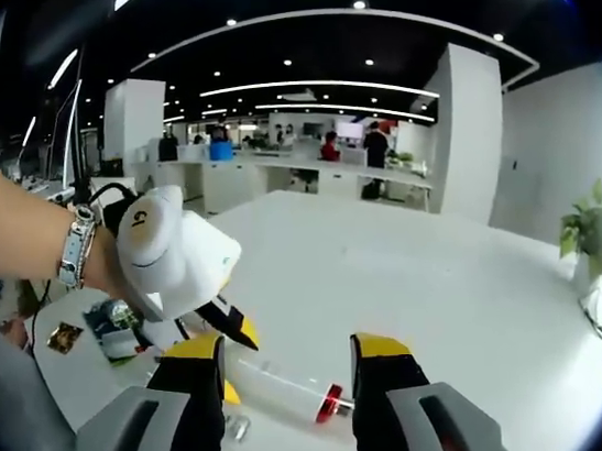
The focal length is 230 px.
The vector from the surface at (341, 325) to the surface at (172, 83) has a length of 576 cm.
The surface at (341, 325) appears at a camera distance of 31 cm.
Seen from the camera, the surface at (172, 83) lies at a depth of 392 cm.
